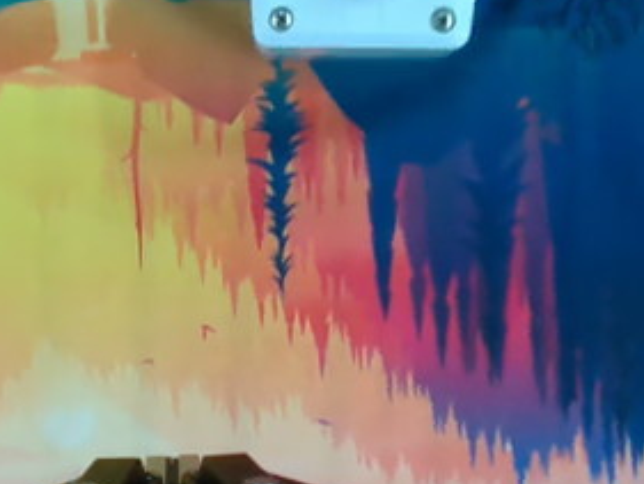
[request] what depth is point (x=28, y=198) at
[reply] approx. 16.4 inches
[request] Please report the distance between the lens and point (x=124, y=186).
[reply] approx. 16.4 inches
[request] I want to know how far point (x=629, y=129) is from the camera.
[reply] approx. 16.6 inches
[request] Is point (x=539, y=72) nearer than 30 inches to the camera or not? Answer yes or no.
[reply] yes
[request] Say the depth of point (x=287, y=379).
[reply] approx. 16.9 inches
